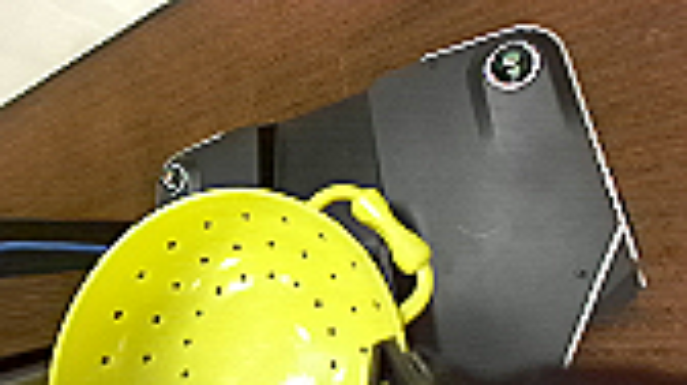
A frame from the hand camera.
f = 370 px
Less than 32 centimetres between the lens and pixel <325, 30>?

No.

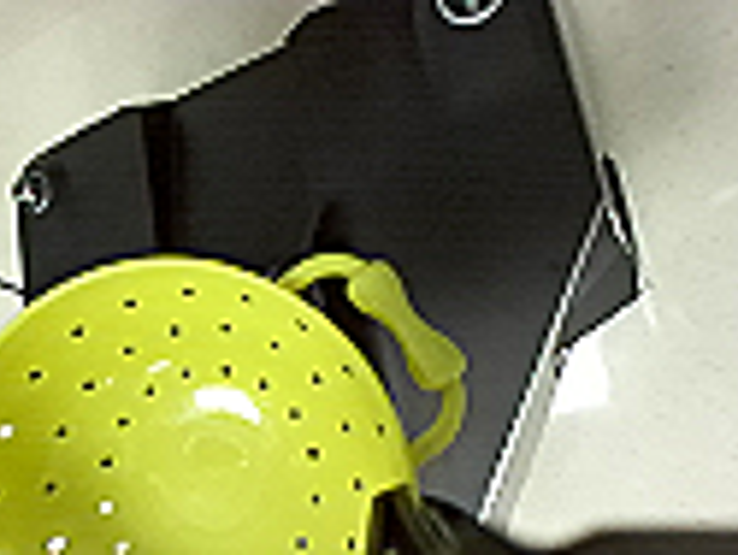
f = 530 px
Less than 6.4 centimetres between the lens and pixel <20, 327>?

No.

